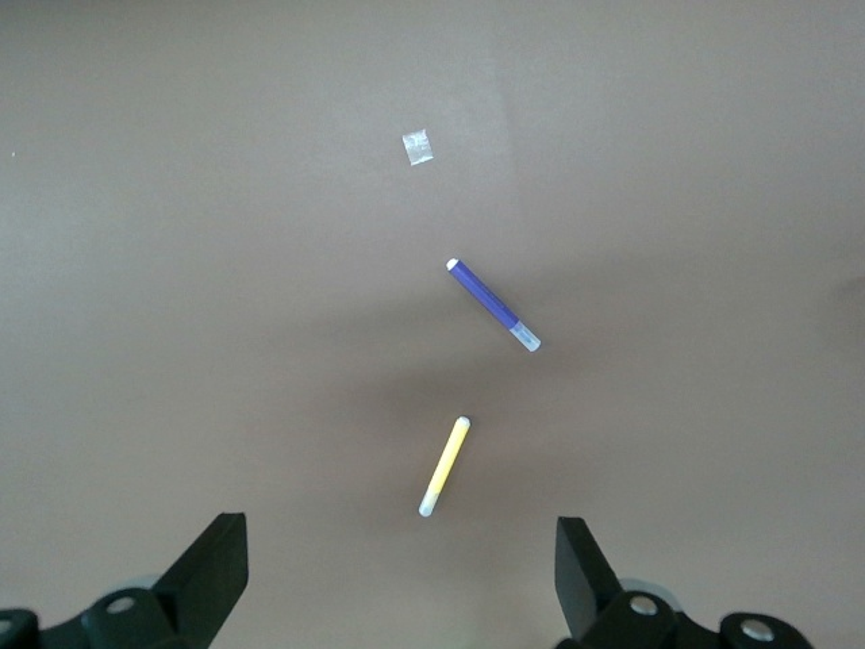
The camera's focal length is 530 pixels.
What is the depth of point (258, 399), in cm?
60.2
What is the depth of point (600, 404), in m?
0.587
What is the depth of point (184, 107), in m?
0.524
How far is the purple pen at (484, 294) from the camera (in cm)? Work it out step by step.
Real size ≈ 13.4 cm
Edge pixels: (450, 260), (537, 347)
Size in pixels = √((537 - 450)² + (347 - 260)²) = 123 px
Depth = focal length · real size / size in pixels = 530 · 13.4 / 123 = 57.7 cm
